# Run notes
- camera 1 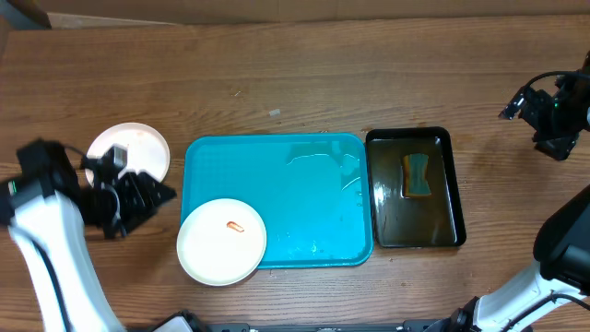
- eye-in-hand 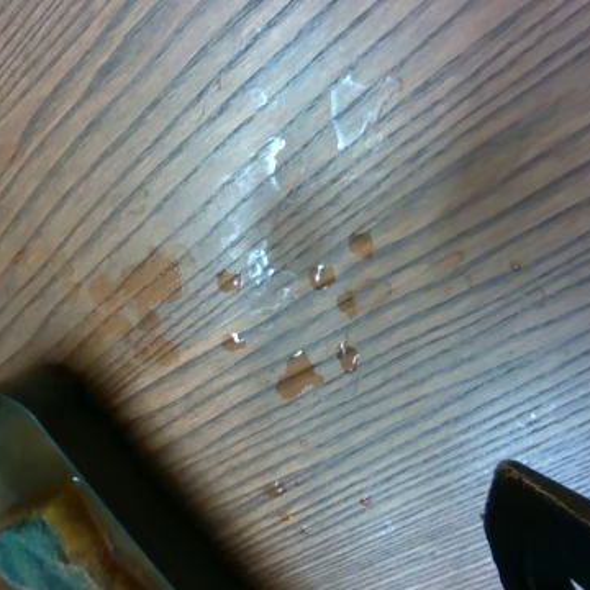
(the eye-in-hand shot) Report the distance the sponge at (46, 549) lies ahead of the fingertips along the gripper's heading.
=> 10.2 cm.
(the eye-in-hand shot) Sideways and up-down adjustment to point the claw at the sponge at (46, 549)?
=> 8.6 cm left / 14.0 cm down.
